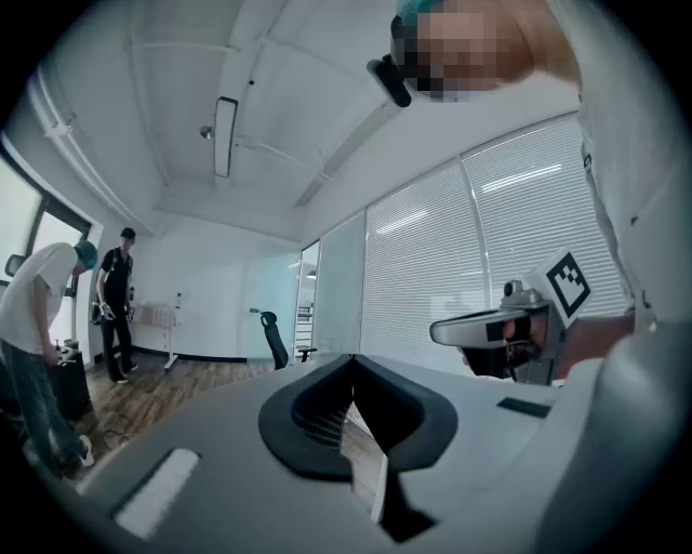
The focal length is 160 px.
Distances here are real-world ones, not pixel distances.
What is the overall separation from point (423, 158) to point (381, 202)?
640 millimetres

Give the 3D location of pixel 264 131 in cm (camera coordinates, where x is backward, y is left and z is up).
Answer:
(-179.0, 122.4, 212.1)

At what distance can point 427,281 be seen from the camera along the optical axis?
1169 mm

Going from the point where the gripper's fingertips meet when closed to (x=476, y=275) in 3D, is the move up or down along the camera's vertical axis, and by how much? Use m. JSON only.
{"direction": "up", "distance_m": 0.052}

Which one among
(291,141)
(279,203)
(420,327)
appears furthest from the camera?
(279,203)

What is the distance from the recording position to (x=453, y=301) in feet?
3.243

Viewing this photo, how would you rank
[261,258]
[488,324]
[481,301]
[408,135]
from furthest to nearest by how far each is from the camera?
[261,258], [408,135], [481,301], [488,324]

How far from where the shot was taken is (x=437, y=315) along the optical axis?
3.472 feet

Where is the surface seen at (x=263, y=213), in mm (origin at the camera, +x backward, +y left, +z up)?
(-3219, 1836, 1343)

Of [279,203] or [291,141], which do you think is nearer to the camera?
[291,141]

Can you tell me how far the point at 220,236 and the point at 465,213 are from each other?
3.726 metres

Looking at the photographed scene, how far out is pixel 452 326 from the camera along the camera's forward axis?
0.505 feet

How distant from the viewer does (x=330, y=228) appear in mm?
2559

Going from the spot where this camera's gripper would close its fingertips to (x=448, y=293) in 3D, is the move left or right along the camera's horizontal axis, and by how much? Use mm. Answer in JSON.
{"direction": "right", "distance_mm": 690}

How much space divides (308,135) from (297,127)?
0.695 feet

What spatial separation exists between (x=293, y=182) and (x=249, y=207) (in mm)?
1097

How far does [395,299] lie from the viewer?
1.389 metres

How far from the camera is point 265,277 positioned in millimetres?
3105

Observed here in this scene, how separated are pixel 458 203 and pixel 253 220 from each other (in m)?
3.546

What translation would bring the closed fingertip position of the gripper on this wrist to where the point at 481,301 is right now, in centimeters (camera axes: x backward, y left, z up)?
(-73.2, -82.4, -10.9)

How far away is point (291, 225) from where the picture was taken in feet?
11.732

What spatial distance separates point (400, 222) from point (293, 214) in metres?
2.952

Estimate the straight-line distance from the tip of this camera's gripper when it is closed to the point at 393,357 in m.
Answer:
1.391

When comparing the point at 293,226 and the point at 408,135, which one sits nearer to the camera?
the point at 408,135

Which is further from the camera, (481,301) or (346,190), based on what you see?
(346,190)

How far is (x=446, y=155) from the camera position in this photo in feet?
3.663

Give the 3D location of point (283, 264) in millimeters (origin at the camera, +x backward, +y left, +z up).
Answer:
(-3354, 1358, 227)
